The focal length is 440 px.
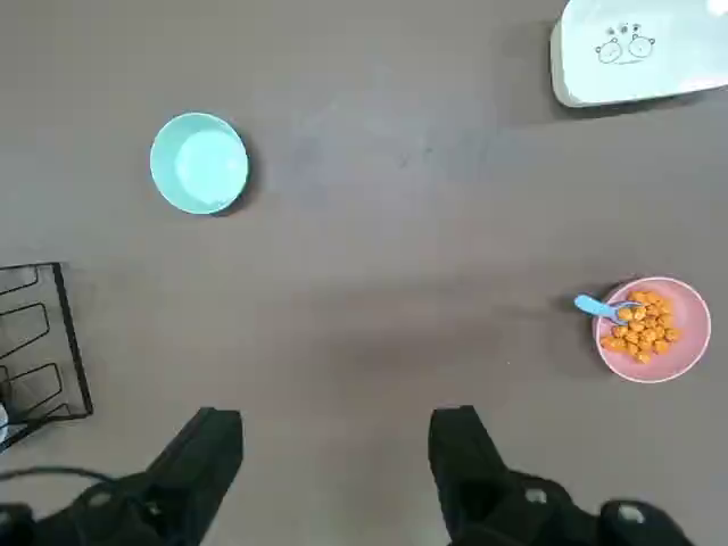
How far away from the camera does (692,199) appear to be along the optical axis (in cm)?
55.9

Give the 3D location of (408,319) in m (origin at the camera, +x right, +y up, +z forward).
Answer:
(0.056, -0.056, 0.599)

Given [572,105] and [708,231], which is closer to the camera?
[572,105]

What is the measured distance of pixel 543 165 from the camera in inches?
22.00

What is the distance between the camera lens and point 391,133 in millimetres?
559

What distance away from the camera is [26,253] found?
602 millimetres

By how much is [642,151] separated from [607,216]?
8.9cm

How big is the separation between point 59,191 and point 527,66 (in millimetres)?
629

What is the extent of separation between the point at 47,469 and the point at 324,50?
724 mm

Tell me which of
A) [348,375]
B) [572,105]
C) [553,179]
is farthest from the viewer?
[348,375]

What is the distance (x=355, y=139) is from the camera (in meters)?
0.56

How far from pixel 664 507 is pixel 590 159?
511 mm

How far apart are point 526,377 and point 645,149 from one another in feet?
1.09

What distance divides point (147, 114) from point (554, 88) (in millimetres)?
513

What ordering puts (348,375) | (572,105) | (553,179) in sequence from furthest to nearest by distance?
(348,375), (553,179), (572,105)

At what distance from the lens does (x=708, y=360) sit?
593 mm

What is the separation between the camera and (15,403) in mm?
638

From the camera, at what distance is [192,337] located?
614mm

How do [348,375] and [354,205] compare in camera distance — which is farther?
[348,375]

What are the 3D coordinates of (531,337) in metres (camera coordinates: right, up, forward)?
(0.223, -0.081, 0.597)

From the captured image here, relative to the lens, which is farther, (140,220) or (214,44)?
(140,220)

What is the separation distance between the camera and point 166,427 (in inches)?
25.14

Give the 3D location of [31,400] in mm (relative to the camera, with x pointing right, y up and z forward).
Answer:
(-491, -180, 637)
